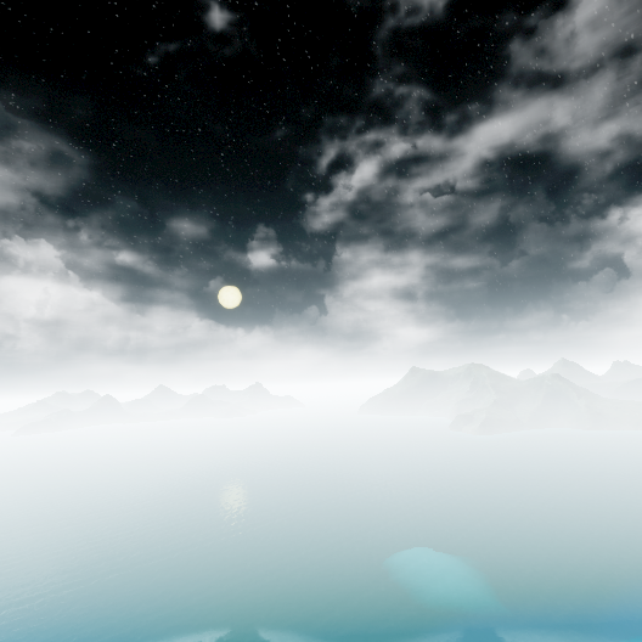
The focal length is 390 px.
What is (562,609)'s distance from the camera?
7447 centimetres

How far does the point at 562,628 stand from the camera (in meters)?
69.0

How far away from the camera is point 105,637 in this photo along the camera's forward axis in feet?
235

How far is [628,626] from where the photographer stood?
66081 millimetres

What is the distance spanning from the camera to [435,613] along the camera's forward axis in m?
71.7

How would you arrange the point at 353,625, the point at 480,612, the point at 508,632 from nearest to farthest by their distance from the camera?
the point at 508,632 → the point at 480,612 → the point at 353,625

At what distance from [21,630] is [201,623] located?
37.9 metres

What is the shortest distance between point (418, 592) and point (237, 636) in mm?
35962

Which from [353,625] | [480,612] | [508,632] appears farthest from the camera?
[353,625]

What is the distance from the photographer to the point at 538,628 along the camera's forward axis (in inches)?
2621

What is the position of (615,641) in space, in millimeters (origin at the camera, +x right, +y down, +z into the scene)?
(47000, 52050, 62040)

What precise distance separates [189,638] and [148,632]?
987cm

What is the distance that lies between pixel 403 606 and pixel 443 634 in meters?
9.24

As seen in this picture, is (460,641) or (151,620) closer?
(460,641)

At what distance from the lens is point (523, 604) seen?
247ft

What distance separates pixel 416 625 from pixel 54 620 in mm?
72346

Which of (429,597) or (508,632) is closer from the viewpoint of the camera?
(508,632)

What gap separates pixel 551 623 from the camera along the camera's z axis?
231 ft

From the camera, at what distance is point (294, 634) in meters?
74.5

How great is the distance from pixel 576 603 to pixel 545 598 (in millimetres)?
5362

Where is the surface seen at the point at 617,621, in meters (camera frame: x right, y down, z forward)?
(51.34, 53.24, 67.61)

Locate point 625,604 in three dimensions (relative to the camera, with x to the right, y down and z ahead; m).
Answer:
(58.52, 55.70, 75.07)
